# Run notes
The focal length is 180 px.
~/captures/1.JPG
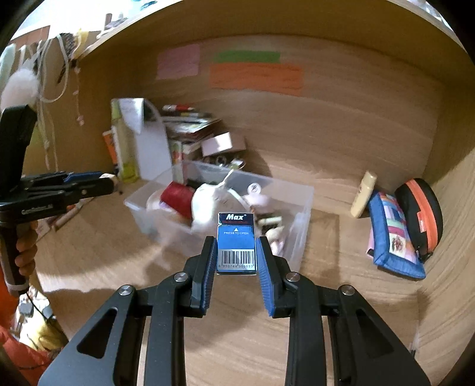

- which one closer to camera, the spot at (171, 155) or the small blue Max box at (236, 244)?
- the small blue Max box at (236, 244)
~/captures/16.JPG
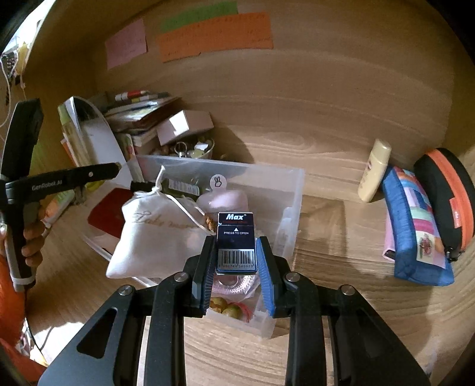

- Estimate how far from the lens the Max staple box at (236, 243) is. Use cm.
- 12.3cm
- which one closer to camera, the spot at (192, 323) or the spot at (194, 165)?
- the spot at (192, 323)
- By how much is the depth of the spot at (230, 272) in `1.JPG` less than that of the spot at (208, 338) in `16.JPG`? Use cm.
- 2.9cm
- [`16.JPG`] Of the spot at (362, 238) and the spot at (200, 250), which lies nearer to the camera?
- the spot at (200, 250)
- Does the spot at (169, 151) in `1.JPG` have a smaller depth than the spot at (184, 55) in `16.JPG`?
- no
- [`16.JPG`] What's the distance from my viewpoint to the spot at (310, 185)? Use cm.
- 28.7cm
